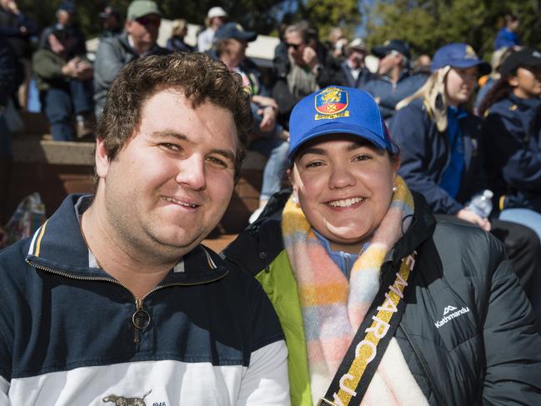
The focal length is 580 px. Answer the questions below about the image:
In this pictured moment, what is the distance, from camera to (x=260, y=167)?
21.0ft

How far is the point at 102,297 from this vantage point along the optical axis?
1.92m

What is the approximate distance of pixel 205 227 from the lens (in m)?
2.04

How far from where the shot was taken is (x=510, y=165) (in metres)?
4.65

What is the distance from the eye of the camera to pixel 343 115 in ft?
8.59

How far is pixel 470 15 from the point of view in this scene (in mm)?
25094

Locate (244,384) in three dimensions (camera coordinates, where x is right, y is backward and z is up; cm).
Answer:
(-10, -215, -68)

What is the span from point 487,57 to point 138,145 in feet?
81.4

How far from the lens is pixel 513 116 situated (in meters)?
4.78

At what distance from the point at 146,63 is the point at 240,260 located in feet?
3.12

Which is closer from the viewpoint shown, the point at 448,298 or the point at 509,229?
the point at 448,298

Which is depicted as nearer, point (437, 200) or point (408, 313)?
point (408, 313)

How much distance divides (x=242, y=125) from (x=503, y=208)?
3.17 metres

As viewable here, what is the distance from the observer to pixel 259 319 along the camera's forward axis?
2234 millimetres

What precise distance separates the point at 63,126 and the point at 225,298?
5.02m

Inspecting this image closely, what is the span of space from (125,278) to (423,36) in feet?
81.3

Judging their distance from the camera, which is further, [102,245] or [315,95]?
[315,95]

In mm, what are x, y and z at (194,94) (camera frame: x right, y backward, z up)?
(-269, -2043, 384)

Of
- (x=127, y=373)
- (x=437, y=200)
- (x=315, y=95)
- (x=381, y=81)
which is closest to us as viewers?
(x=127, y=373)

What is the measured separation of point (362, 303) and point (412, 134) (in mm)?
2131

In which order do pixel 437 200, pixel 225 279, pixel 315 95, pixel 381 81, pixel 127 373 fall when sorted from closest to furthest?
pixel 127 373 → pixel 225 279 → pixel 315 95 → pixel 437 200 → pixel 381 81

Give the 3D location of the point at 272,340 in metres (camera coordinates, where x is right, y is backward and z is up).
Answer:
(0.01, -2.21, -0.53)

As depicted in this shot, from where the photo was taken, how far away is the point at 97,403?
1.85m
